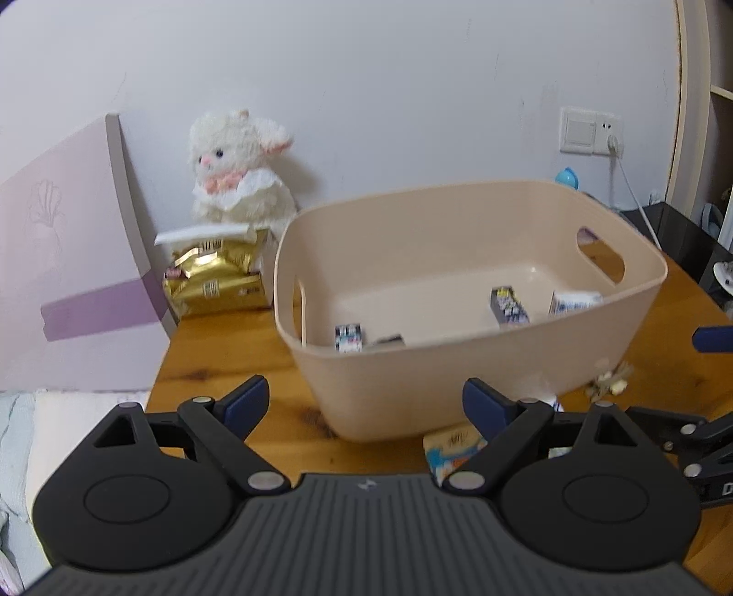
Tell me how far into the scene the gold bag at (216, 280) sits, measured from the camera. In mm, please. 372
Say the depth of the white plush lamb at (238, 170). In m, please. 0.412
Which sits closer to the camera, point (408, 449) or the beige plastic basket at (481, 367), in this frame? beige plastic basket at (481, 367)
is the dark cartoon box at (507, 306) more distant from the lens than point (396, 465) yes
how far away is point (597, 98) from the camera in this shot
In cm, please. 47.2
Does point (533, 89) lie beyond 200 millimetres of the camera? yes
